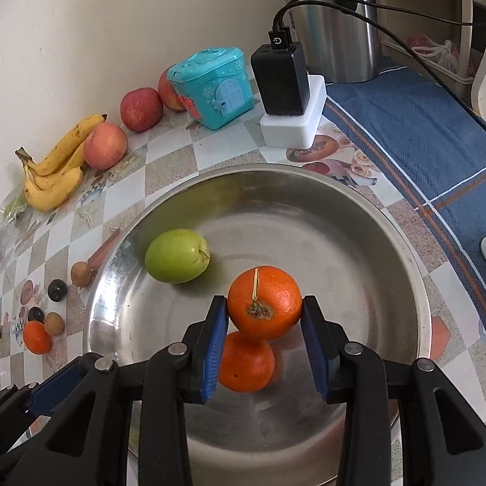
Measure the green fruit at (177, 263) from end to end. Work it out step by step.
Actual size ≈ 3.8 cm
Edges: (177, 229), (177, 283)
Size in the image = 283 − 229 = 54 px
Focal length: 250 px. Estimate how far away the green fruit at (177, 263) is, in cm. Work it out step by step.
Distance = focal length × actual size / size in the image = 250 × 3.8 / 54 = 17.6 cm
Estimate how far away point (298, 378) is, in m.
0.134
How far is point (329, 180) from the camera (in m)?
0.160
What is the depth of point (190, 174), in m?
0.244
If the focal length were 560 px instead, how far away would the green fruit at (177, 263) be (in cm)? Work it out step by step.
Distance = focal length × actual size / size in the image = 560 × 3.8 / 54 = 39.4 cm
